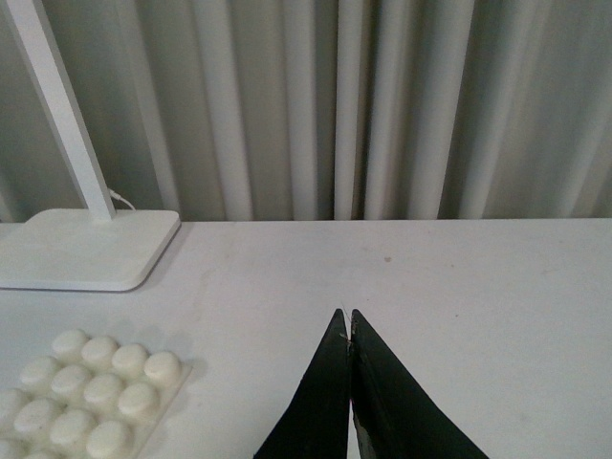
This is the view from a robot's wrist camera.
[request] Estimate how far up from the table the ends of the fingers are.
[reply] roughly 205 millimeters
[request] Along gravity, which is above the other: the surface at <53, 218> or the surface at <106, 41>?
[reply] the surface at <106, 41>
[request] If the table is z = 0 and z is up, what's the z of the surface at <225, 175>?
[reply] roughly 62 millimeters
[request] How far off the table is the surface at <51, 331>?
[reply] roughly 0 millimeters
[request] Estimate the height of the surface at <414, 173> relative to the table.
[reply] roughly 63 millimeters
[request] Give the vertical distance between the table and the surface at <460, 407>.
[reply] roughly 0 millimeters
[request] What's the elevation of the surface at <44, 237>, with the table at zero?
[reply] roughly 17 millimeters
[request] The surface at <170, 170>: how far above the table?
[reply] roughly 72 millimeters
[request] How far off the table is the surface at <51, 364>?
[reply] roughly 26 millimeters
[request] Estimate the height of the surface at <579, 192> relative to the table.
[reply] roughly 34 millimeters
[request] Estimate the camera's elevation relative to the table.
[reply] roughly 277 millimeters
